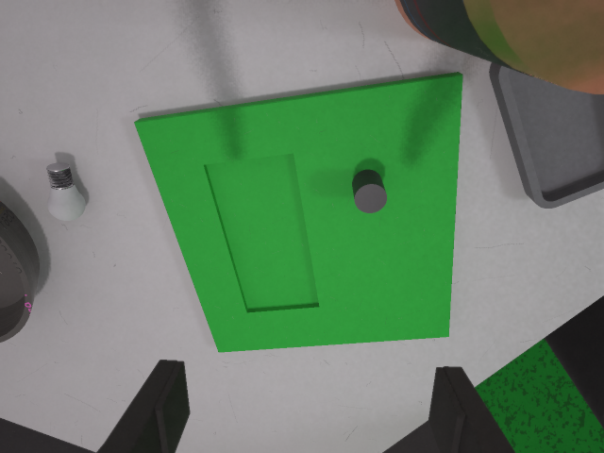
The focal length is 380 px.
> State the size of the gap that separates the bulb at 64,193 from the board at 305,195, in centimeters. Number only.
4.7
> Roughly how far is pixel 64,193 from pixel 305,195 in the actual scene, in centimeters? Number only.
14.0
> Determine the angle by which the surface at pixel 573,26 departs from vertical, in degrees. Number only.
31
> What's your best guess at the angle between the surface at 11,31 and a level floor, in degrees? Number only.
0
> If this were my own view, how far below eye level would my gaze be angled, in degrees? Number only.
60
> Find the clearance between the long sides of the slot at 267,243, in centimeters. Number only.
5.2
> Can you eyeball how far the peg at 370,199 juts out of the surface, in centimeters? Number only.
2.0
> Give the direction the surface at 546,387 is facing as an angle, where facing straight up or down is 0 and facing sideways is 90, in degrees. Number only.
90
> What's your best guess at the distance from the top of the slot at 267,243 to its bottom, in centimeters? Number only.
0.4
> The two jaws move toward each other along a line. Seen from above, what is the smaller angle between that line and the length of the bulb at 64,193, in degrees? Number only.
84
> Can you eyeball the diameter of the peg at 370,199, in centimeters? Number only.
1.7
